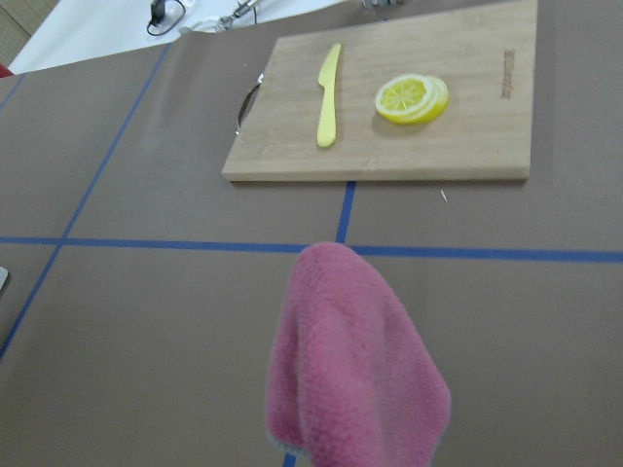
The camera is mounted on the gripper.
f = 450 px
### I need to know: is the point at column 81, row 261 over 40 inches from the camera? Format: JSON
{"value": false}

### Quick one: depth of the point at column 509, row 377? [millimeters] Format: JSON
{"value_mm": 326}

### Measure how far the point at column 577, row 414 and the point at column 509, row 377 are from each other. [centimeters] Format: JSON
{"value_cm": 4.6}

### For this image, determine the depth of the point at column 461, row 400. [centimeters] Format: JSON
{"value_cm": 33.0}

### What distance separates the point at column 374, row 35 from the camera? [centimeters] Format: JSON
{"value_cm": 55.9}

